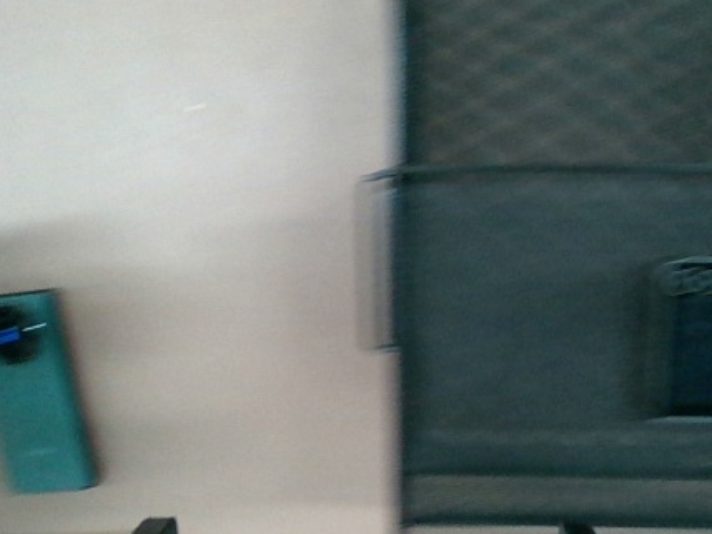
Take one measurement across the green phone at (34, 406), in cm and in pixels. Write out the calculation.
Physical size ≈ 15.4 cm
Edges: (8, 293), (54, 491)
Size in pixels = √((54 - 8)² + (491 - 293)²) = 203 px
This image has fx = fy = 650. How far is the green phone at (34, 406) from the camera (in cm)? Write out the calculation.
Depth = focal length · physical size / size in pixels = 650 · 15.4 / 203 = 49.3 cm
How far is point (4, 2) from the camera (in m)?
0.436
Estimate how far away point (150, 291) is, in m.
0.471
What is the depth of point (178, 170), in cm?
45.2
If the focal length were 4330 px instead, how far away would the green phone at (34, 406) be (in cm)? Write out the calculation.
Depth = focal length · physical size / size in pixels = 4330 · 15.4 / 203 = 328.5 cm
